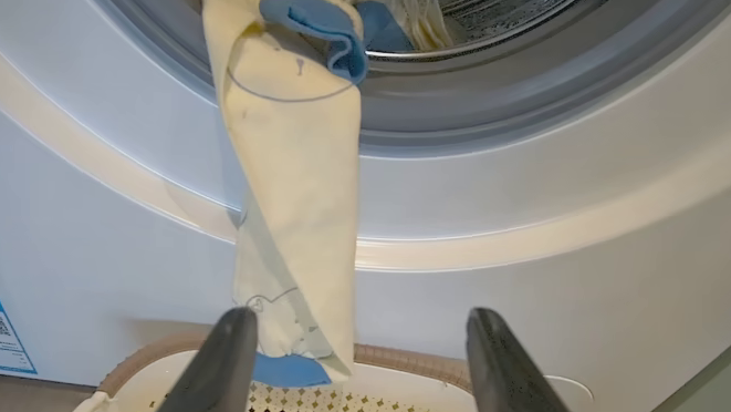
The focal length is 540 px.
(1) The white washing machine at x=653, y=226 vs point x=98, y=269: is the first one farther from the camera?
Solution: No
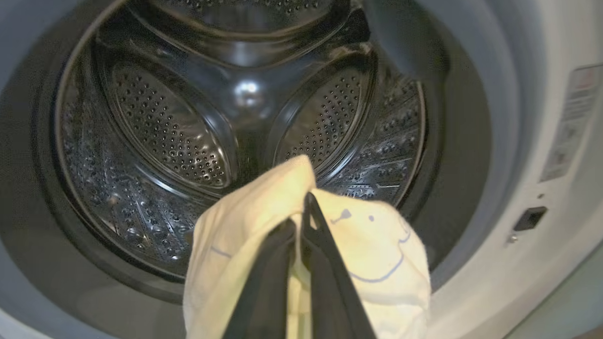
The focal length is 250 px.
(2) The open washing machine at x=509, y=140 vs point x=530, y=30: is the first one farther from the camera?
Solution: Yes
